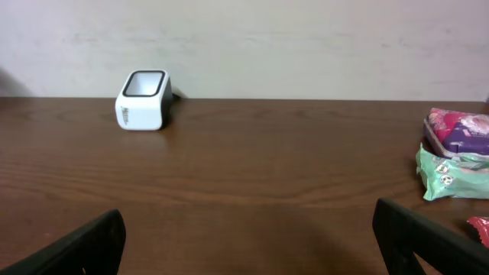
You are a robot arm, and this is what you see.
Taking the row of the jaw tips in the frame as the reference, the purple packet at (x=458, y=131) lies above it.
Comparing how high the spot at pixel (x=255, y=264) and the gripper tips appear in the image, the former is lower.
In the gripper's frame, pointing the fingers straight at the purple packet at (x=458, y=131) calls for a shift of 322 mm right and 74 mm down.
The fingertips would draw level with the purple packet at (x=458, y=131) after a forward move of 268 mm.
